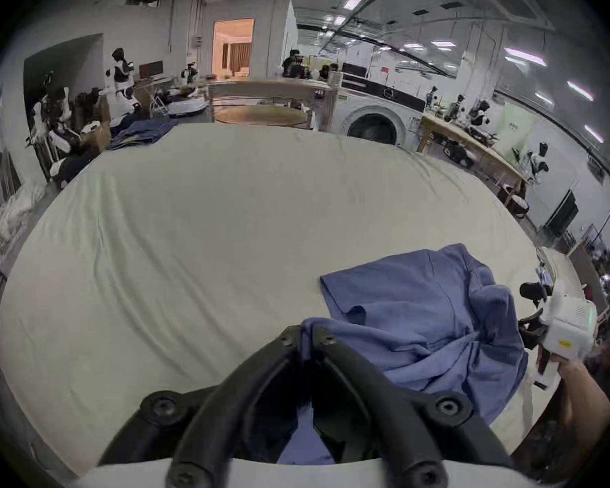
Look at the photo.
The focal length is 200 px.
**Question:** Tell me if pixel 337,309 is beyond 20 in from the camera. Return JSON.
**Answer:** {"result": false}

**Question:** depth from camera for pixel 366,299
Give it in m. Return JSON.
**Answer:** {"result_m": 0.248}

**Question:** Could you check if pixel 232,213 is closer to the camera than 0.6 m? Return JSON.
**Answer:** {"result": true}

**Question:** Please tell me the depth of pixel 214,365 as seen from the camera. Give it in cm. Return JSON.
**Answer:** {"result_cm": 17.6}

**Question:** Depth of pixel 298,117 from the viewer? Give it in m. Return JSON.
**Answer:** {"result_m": 1.328}

